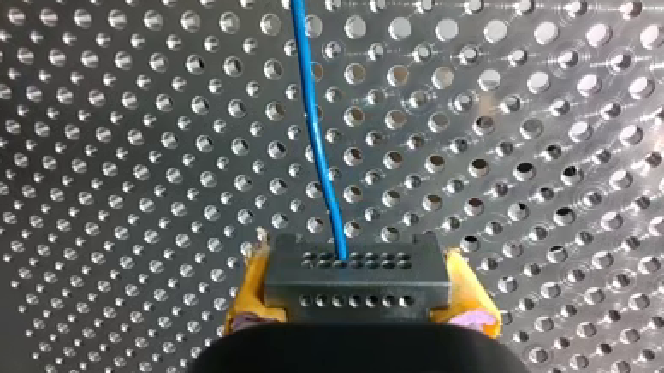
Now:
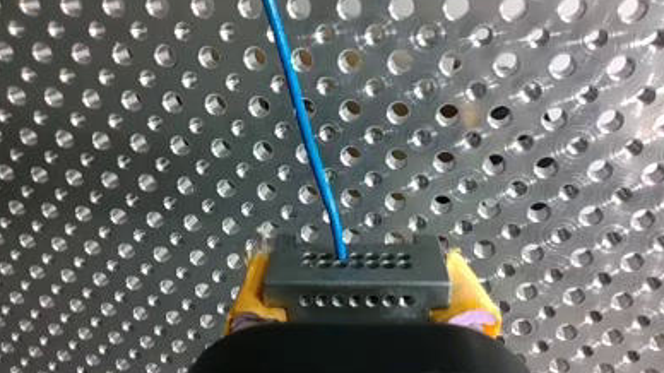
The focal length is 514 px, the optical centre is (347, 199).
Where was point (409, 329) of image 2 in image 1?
on the gripper
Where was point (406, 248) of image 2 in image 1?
on the gripper
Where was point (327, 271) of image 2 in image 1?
on the gripper
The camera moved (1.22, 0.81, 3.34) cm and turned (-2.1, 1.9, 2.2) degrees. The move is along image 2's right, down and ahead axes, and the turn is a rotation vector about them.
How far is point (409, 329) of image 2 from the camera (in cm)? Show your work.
Match in image 1: it moves with the camera, so can't triangulate
Estimated depth ≈ 8.2 cm
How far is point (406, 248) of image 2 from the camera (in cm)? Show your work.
Match in image 1: it moves with the camera, so can't triangulate
Estimated depth ≈ 12.4 cm
